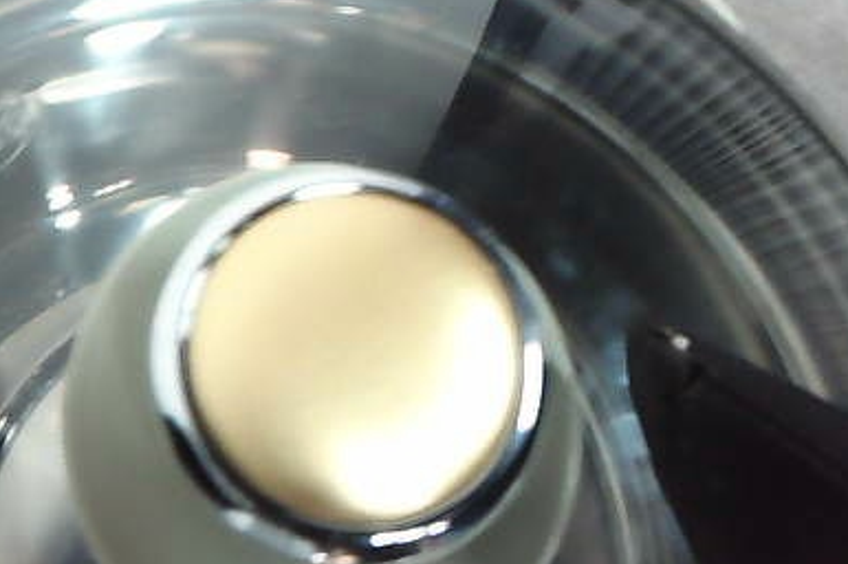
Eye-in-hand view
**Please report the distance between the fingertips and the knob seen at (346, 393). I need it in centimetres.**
1.6 cm

